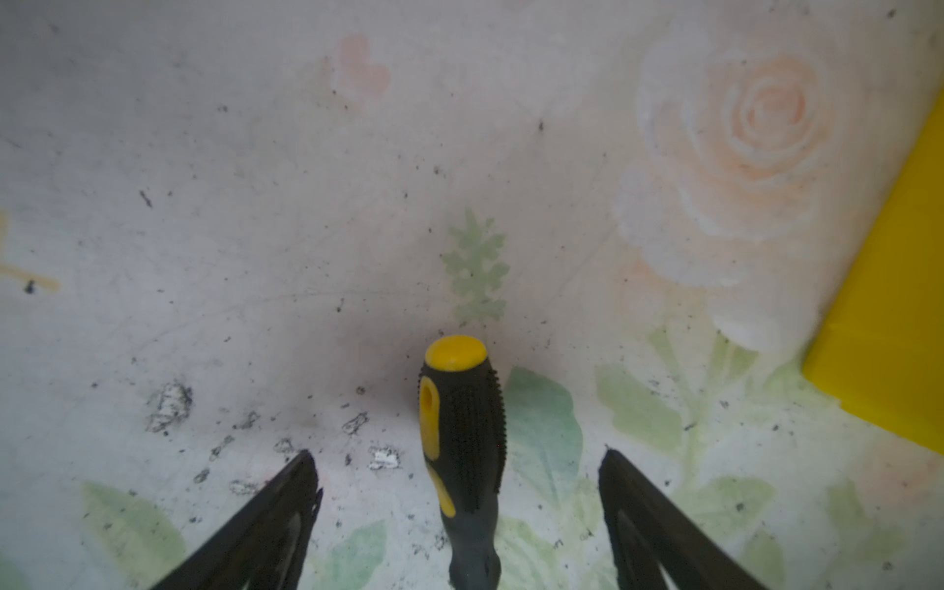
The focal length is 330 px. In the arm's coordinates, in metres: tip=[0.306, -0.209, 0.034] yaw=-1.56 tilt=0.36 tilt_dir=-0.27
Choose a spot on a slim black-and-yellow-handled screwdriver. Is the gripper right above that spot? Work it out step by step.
Slim black-and-yellow-handled screwdriver: at (460, 392)
Going straight down, the gripper lands at: (458, 476)
Error right in the picture ~ 0.001 m
Error up in the picture ~ 0.024 m
Picture right, in the arm's axes = (cos(yaw), sin(yaw)) = (cos(-1.56), sin(-1.56)) = (0.011, -1.000)
Picture up, in the arm's axes = (-sin(yaw), cos(yaw)) = (1.000, 0.011)
Move = error right * picture right + error up * picture up = 0.001 * (0.011, -1.000) + 0.024 * (1.000, 0.011) = (0.024, -0.001) m
Target = tip + move = (0.306, -0.209) + (0.024, -0.001) = (0.330, -0.210) m
Distance to move = sqrt(0.024**2 + (-0.001)**2) = 0.024 m
Lined up (within 0.02 m)? 0.024 >= 0.02, so no
